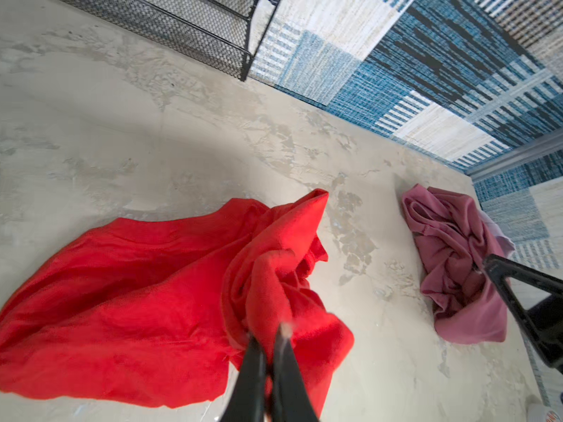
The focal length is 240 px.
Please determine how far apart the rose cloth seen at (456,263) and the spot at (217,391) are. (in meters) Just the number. 0.450
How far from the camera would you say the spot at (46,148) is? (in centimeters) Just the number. 25.6
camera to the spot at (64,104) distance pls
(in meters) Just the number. 0.278
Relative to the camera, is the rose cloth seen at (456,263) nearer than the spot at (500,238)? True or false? True.
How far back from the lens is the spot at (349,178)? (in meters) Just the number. 0.485
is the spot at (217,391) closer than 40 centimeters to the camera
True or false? True.
